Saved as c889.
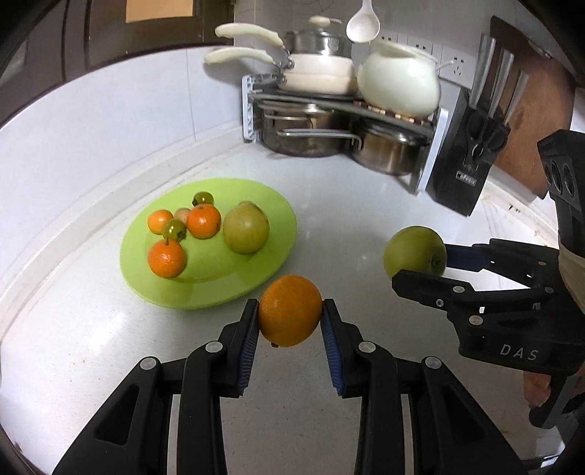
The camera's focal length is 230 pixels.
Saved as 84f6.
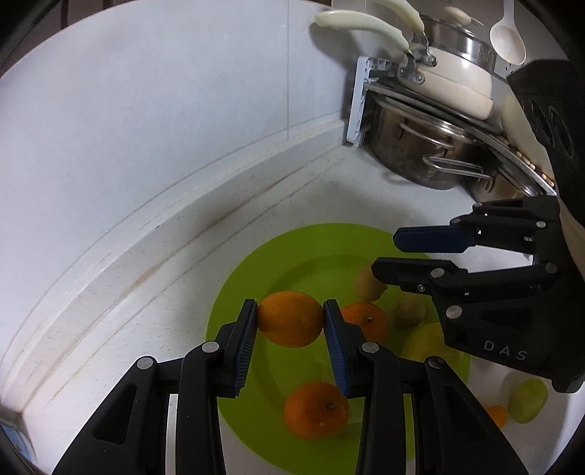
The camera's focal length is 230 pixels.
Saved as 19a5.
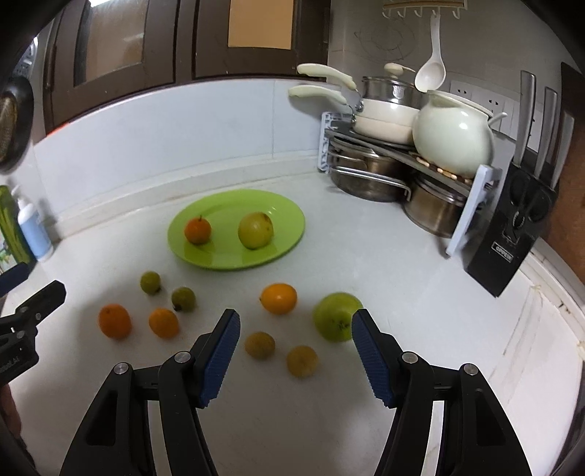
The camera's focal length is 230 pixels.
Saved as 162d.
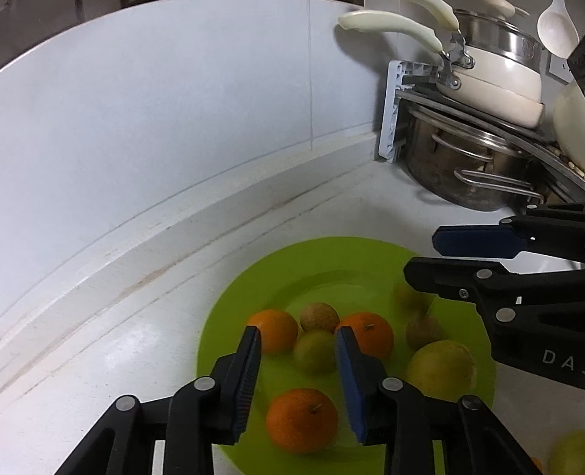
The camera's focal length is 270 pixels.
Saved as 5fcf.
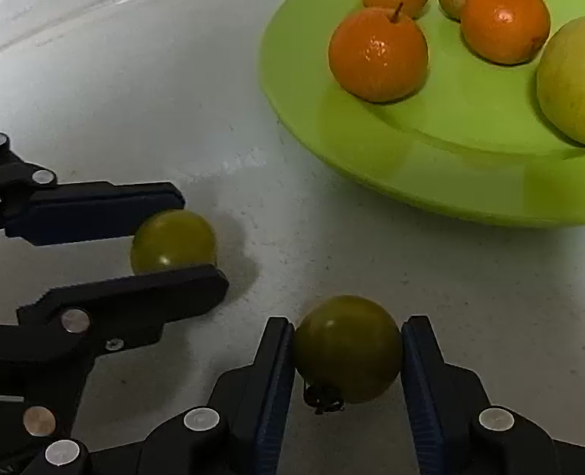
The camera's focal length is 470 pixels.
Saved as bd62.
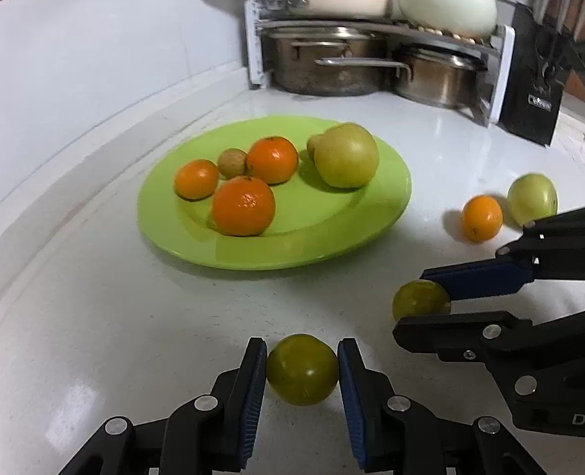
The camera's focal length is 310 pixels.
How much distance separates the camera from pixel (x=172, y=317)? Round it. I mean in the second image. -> 7 inches.
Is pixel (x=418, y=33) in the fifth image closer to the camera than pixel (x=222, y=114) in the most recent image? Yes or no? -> Yes.
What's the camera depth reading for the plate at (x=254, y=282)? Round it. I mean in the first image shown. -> 8 inches.
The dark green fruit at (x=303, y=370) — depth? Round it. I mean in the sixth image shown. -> 4 inches.
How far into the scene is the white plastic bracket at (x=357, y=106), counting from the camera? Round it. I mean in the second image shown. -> 11 inches.
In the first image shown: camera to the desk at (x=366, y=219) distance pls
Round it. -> 12 inches.
